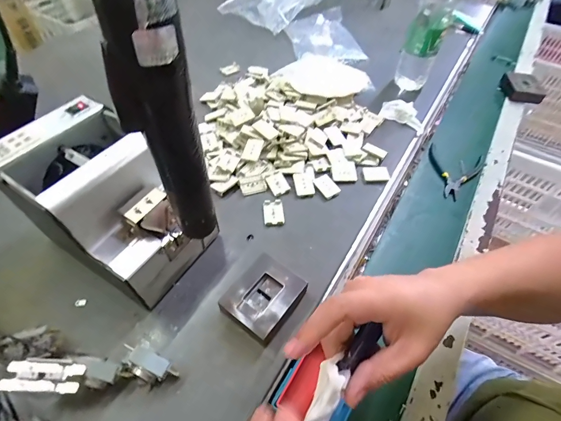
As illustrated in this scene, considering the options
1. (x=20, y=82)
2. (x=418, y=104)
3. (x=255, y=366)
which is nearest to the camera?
(x=255, y=366)

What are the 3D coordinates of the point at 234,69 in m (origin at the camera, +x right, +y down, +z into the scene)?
(-0.095, -0.290, 0.654)

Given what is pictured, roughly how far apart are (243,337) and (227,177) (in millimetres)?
226

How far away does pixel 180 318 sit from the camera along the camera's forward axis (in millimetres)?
360

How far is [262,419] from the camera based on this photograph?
187mm

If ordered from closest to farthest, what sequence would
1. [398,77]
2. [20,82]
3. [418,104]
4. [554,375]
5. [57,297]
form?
[57,297] < [20,82] < [398,77] < [554,375] < [418,104]

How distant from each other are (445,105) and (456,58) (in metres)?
0.326

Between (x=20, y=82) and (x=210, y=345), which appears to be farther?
(x=20, y=82)

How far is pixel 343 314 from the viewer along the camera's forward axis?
20.6cm

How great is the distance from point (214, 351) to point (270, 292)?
0.085 m

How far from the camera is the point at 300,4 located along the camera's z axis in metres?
0.752

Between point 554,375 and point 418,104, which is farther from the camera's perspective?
point 418,104

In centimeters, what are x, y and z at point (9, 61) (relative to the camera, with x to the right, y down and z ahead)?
(-32.7, -17.9, 38.4)

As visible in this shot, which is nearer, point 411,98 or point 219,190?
point 219,190

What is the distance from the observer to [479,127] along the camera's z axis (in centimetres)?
62.1

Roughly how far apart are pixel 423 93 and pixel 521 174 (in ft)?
1.394

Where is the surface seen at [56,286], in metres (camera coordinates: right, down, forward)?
(-0.262, 0.089, 0.374)

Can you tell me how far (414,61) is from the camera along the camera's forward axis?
62.5 centimetres

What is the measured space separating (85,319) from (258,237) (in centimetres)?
21.9

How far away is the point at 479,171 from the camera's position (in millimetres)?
558

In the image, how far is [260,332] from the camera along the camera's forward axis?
12.89 inches

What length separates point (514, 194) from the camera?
2.833ft

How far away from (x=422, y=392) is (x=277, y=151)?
1.193 ft
